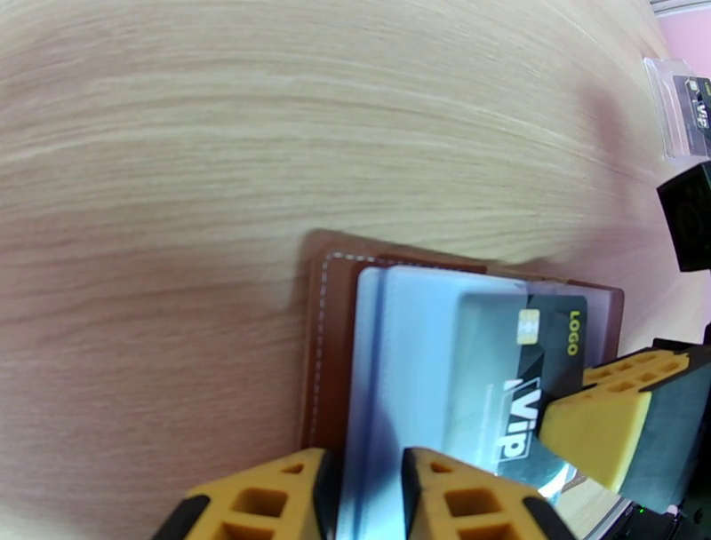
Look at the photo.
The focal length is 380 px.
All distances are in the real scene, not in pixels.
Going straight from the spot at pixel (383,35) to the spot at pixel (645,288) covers 22.8 cm.
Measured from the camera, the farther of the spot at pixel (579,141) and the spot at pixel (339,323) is the spot at pixel (579,141).
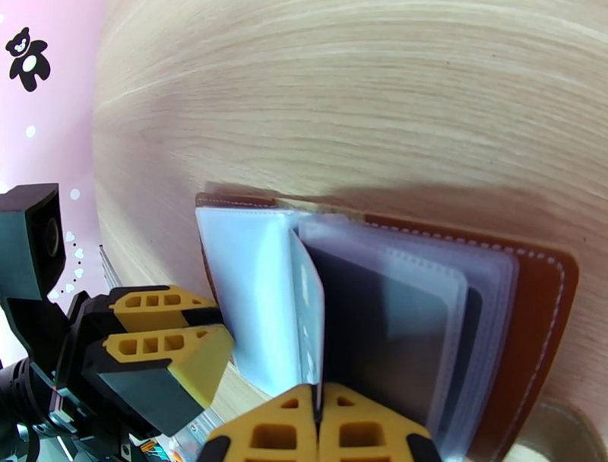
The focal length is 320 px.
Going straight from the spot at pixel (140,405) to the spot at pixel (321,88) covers 15.4 cm.
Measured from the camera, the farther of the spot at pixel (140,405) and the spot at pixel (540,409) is the spot at pixel (140,405).
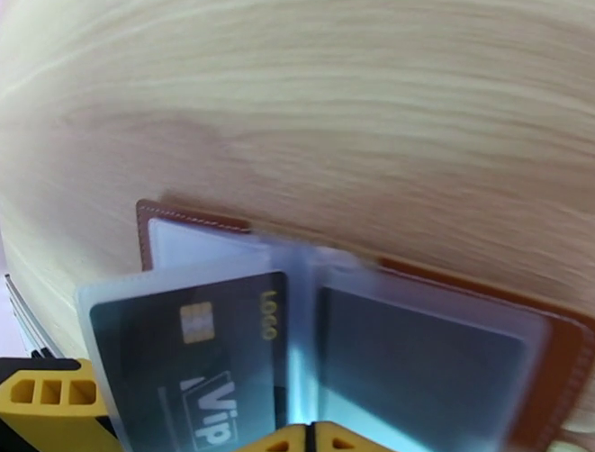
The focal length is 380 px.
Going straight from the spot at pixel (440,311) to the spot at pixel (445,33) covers 6.5 cm.
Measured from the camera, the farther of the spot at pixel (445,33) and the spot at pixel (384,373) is the spot at pixel (384,373).
